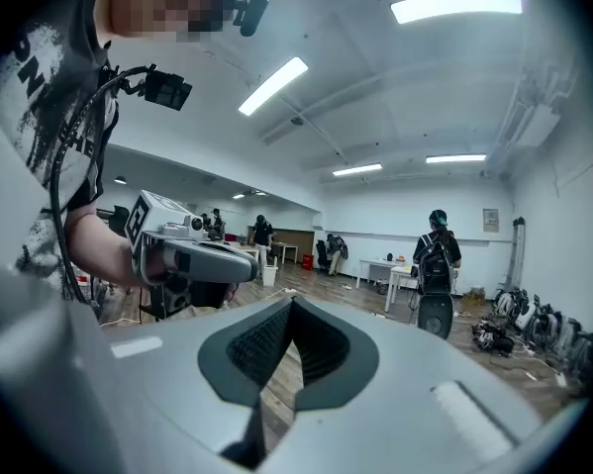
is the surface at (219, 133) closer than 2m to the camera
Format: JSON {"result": false}
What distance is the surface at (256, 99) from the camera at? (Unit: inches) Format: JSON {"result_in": 63.7}
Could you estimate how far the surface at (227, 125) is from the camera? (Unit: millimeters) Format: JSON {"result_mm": 2591}
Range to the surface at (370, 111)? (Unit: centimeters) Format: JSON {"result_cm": 210.0}
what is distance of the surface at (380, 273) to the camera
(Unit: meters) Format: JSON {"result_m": 4.118}
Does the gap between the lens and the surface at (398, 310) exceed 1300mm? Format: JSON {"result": true}
